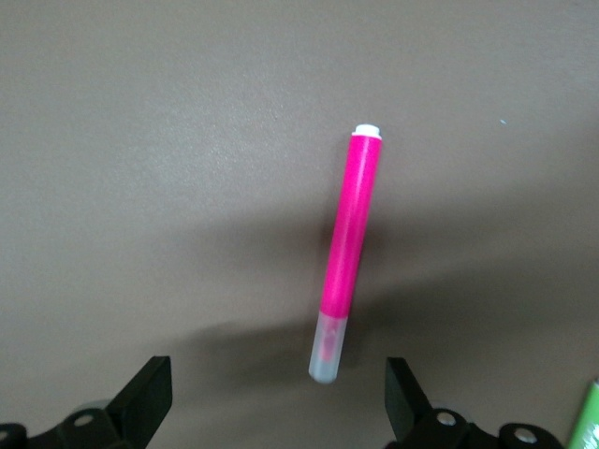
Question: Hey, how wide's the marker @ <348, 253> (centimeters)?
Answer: Around 1.5 centimeters across.

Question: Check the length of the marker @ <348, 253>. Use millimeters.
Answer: Approximately 132 millimeters.

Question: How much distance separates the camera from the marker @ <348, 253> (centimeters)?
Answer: About 17.5 centimeters from the camera.

